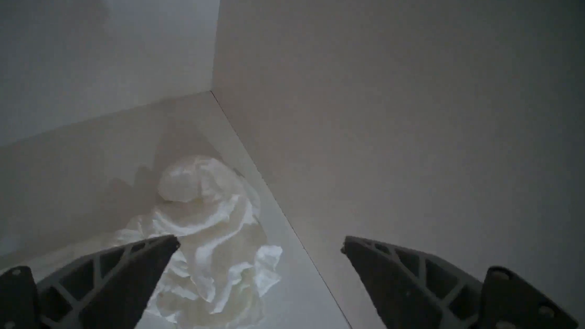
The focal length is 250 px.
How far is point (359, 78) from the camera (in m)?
0.205
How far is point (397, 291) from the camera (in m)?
0.074
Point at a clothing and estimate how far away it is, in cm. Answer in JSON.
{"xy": [212, 255], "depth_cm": 29.7}
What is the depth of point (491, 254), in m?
0.150
